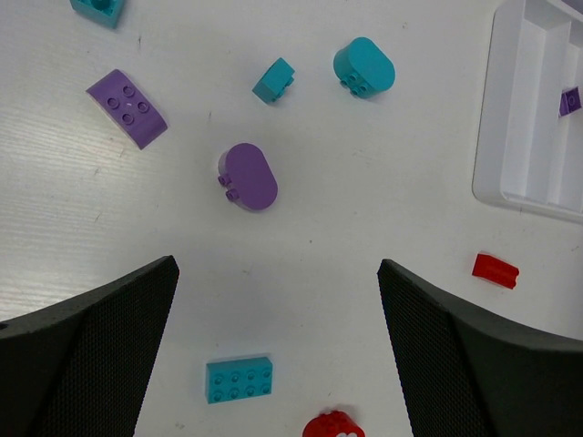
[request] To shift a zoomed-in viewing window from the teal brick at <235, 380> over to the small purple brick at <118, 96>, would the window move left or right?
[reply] Left.
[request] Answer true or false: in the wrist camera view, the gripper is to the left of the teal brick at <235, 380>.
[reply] False.
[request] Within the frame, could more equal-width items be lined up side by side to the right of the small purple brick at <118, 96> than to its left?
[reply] Yes.
